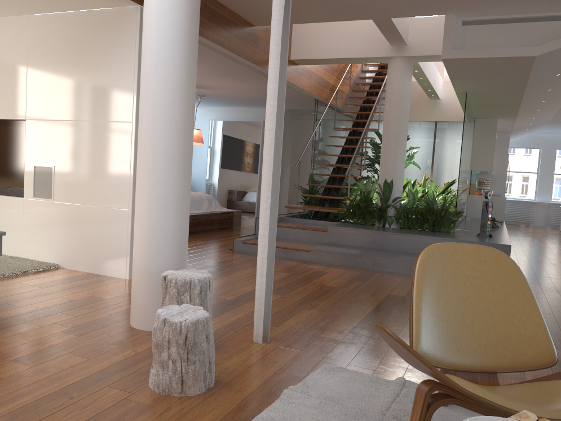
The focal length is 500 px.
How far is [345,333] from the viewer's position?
10.4 ft

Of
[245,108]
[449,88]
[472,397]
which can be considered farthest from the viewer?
[245,108]

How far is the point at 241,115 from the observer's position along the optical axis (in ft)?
36.0

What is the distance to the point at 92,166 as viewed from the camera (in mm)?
4362

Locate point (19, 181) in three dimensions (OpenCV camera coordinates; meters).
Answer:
(-2.49, -0.28, 4.78)

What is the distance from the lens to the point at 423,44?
629 cm

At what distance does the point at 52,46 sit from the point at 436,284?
4.05 m

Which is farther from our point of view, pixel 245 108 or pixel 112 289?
pixel 245 108

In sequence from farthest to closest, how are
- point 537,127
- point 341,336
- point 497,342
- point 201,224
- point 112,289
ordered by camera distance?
point 537,127 → point 201,224 → point 112,289 → point 341,336 → point 497,342

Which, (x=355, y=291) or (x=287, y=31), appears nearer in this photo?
(x=287, y=31)

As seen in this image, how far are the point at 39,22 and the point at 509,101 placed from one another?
627 cm

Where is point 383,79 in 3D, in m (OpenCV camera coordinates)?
(2.04, -2.61, 9.95)

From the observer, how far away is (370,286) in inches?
181

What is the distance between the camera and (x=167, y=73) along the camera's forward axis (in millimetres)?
2862

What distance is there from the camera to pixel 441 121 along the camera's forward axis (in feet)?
34.0

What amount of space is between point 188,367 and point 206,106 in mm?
9433

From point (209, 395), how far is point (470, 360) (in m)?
1.09

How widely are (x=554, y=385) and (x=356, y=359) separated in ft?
3.93

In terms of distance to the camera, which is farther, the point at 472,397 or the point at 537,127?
the point at 537,127

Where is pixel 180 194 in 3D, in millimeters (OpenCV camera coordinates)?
(-593, -95, 2971)

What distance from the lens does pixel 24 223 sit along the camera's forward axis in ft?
15.5

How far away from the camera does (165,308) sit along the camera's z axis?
229cm

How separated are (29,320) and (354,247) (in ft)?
12.7
